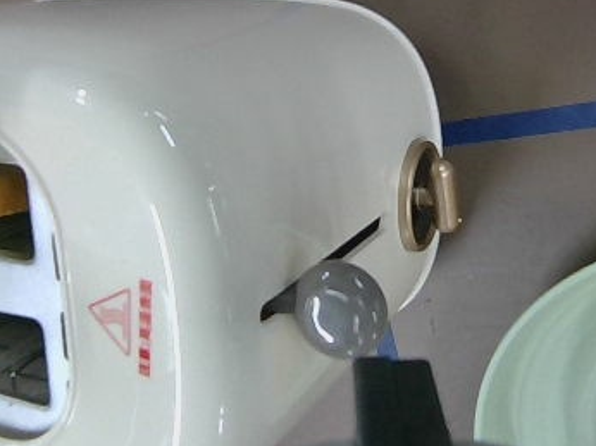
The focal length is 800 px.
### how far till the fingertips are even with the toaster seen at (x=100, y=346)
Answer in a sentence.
Counting only the direction the gripper points, the toaster seen at (x=100, y=346) is ahead of the jaw tips by 3.6 centimetres.

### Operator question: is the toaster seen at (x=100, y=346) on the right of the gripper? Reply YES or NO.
NO.

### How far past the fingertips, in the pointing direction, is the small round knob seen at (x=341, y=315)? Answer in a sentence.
The gripper's remaining advance to be level with the small round knob seen at (x=341, y=315) is 2.9 centimetres.

